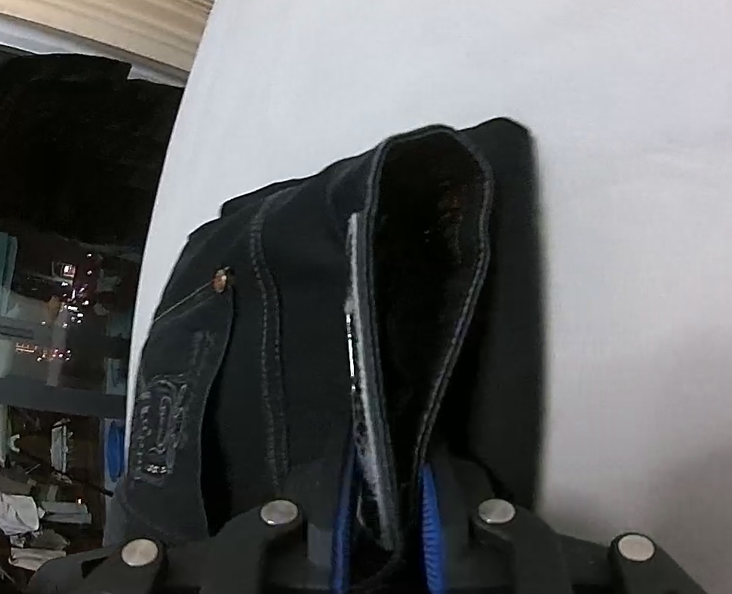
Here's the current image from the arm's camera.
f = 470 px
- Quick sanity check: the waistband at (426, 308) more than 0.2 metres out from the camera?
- Nope
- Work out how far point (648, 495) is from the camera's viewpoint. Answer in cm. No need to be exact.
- 9 centimetres
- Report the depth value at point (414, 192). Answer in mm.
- 132 millimetres
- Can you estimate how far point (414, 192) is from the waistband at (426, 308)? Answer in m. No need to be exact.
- 0.03 metres
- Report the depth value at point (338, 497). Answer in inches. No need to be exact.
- 3 inches
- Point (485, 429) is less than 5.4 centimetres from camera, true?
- Nope
